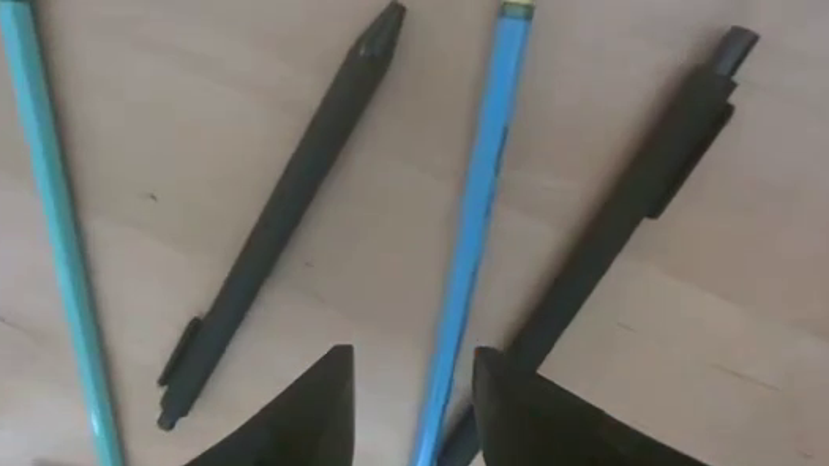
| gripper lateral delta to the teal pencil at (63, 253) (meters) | left 0.104 |
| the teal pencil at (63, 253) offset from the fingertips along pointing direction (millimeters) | 48 |
